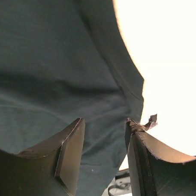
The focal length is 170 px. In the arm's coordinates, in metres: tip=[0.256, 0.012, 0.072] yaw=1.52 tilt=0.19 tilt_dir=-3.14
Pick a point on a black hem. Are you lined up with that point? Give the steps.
Black hem: pixel (127, 83)
Where the gripper would land: (105, 83)
Offset right in the image: about 0.026 m
Offset up in the image: about -0.001 m
Image right, in the arm's axes = (cos(yaw), sin(yaw)) = (cos(1.52), sin(1.52)) = (0.051, 0.999)
Image up, in the arm's axes = (-sin(yaw), cos(yaw)) = (-0.999, 0.051)
Move = offset right * image right + offset up * image up = 0.026 * (0.051, 0.999) + (-0.001) * (-0.999, 0.051) = (0.002, 0.026) m
Goal = tip + move = (0.256, 0.012) + (0.002, 0.026) = (0.258, 0.038) m
Length of the move = sqrt(0.002^2 + 0.026^2) = 0.026 m
Lined up (within 0.02 m)? 0.026 >= 0.02, so no
